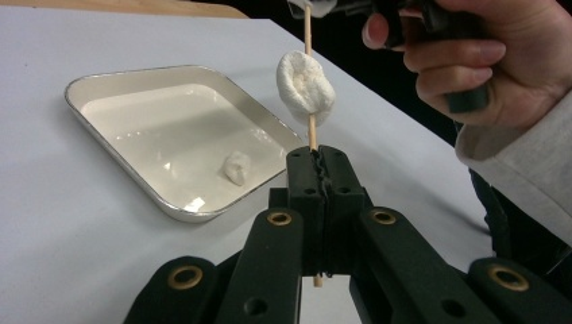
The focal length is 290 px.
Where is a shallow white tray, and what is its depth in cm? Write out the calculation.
Location: (169, 118)
Endpoints: (129, 71), (249, 192)
Size in the image = sqrt((249 - 129)^2 + (192 - 71)^2) = 170 px
Actual size ≈ 14.5 cm
Distance = focal length * actual size / size in the image = 290 * 14.5 / 170 = 24.7 cm
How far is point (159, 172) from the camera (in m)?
0.21
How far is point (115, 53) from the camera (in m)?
0.29
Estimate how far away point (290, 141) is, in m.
0.28
